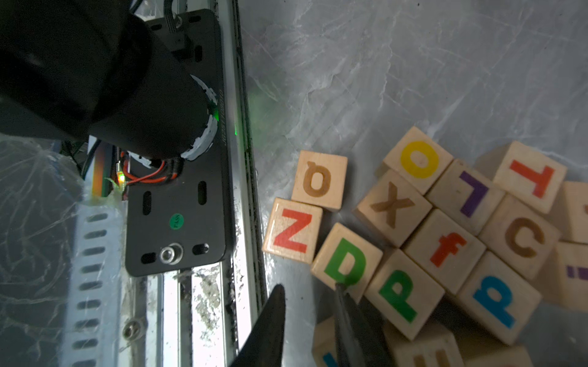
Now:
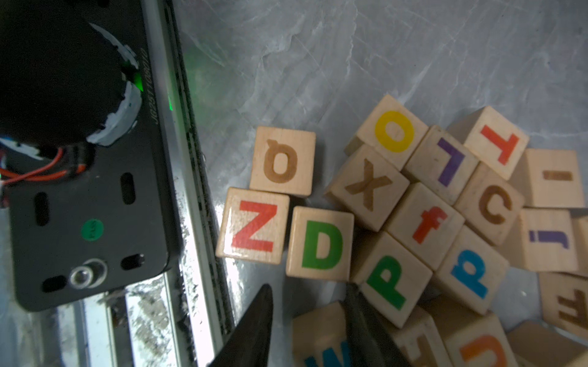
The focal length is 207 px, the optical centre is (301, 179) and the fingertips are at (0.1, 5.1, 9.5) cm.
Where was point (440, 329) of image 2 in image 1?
[461, 348]
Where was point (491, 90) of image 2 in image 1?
[532, 121]
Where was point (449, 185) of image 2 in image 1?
[472, 216]
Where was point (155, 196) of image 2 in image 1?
[220, 200]
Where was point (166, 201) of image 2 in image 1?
[227, 204]
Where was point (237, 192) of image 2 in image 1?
[281, 201]
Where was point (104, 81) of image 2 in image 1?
[195, 115]
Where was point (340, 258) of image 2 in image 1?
[361, 267]
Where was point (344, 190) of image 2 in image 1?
[369, 207]
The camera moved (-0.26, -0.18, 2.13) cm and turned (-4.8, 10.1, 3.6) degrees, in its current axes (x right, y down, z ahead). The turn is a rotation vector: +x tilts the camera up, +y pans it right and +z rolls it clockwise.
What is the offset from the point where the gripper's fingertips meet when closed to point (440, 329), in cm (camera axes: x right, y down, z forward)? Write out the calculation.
Match in image 1: (461, 348)
Lens distortion: small
Corrected for the turn = (461, 348) rotated by (4.8, -10.1, -3.6) degrees = (410, 298)
Disparity in y = 298 - 329 = -31 px
Pixels from centre = 298 - 179 = 119 px
Depth = (focal length * move down - pixels from centre * move ahead) / disparity = (207 * (-0.18) - 119 * 2.13) / (-31) = (-37.26 - 253.47) / (-31) = -290.73 / (-31) = 9.4 cm
Right of the camera ~ 6.2 cm
Down from the camera ~ 6.4 cm
From the fingertips = (right, down, depth) - fingertips = (6.2, 6.4, 9.4) - (0.1, 5.1, 9.5) = (6.1, 1.3, -0.1) cm
Between the fingers? no
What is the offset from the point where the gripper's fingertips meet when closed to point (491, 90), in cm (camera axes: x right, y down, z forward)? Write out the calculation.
Match in image 1: (532, 121)
Lens distortion: small
Corrected for the turn = (532, 121) rotated by (4.8, -10.1, -3.6) degrees = (464, 101)
Disparity in x = 464 - 491 = -27 px
Pixels from centre = 464 - 301 = 163 px
Depth = (focal length * move right - pixels from centre * move ahead) / disparity = (207 * (-0.26) - 163 * 2.13) / (-27) = (-53.82 - 347.19) / (-27) = -401.01 / (-27) = 14.9 cm
Right of the camera ~ 13.7 cm
Down from the camera ~ -6.0 cm
From the fingertips = (right, down, depth) - fingertips = (13.7, -6.0, 14.9) - (0.1, 5.1, 9.5) = (13.6, -11.1, 5.4) cm
Between the fingers? no
